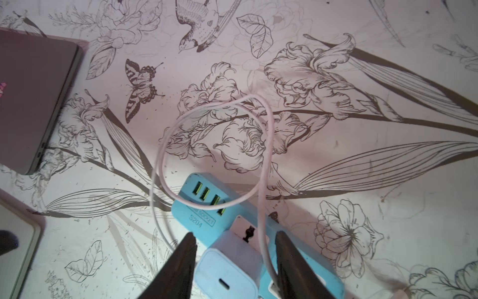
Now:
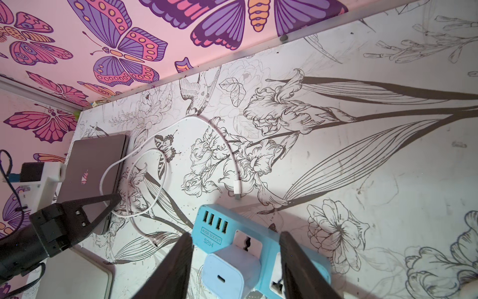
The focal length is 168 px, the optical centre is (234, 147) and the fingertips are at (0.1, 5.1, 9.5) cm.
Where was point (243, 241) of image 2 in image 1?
[244, 230]
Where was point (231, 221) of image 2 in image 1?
[231, 203]
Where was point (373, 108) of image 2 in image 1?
[425, 112]
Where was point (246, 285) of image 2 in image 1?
[256, 295]
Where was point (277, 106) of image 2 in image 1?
[312, 74]
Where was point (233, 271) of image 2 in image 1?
[242, 276]
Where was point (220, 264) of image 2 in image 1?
[224, 265]
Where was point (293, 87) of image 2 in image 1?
[338, 56]
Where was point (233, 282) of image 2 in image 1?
[241, 291]
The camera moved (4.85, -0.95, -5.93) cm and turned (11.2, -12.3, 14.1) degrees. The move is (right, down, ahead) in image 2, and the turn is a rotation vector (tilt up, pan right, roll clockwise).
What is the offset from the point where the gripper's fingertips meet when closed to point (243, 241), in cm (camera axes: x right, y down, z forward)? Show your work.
Match in image 1: (244, 230)
Lens distortion: small
With the camera's turn undone = (244, 230) rotated by (-11.2, 12.3, -14.1) degrees = (314, 271)
Parallax in x = 314 - 243 = 71 px
Pixels from centre = 314 - 234 = 80 px
Depth = (focal length * move right - pixels from centre * move ahead) / parallax = (168 * 4.85 - 80 * (-5.93)) / 71 = (814.8 - (-474.4)) / 71 = 1289.2 / 71 = 18.2 cm
Right of the camera ≈ 0.9 cm
Down from the camera ≈ 9.6 cm
Offset = (right, down, depth) - fingertips = (0.9, 9.6, 18.2) - (0.1, 5.1, 9.5) = (0.8, 4.5, 8.7) cm
Would the fingertips close on that exact spot? no
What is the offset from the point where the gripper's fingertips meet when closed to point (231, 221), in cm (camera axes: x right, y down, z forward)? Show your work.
Match in image 1: (231, 203)
Lens distortion: small
With the camera's turn undone = (231, 203) rotated by (-11.2, 12.3, -14.1) degrees = (289, 239)
Parallax in x = 289 - 231 = 58 px
Pixels from centre = 289 - 234 = 55 px
Depth = (focal length * move right - pixels from centre * move ahead) / parallax = (168 * 4.85 - 55 * (-5.93)) / 58 = (814.8 - (-326.15)) / 58 = 1140.95 / 58 = 19.7 cm
Right of the camera ≈ -0.4 cm
Down from the camera ≈ 8.2 cm
Offset = (right, down, depth) - fingertips = (-0.4, 8.2, 19.7) - (0.1, 5.1, 9.5) = (-0.5, 3.1, 10.2) cm
Would the fingertips close on that exact spot? no
